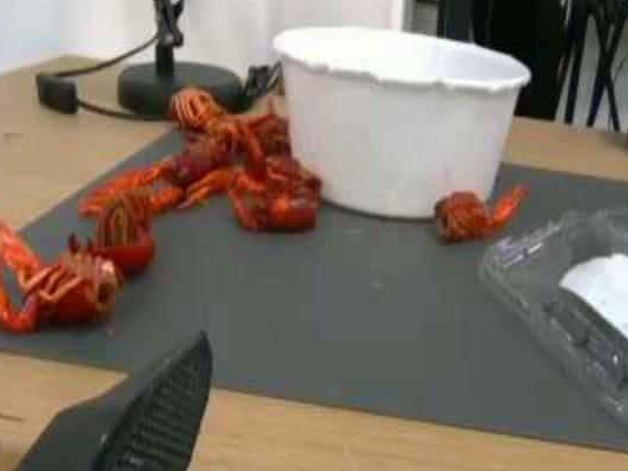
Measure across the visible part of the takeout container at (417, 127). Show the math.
True size ≈ 17.8 cm
Opposite edges: (288, 109), (505, 140)
Size in pixels = √((505 - 288)² + (140 - 109)²) = 219 px
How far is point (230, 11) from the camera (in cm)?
81.1
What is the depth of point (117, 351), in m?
0.299
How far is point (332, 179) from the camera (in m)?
0.466
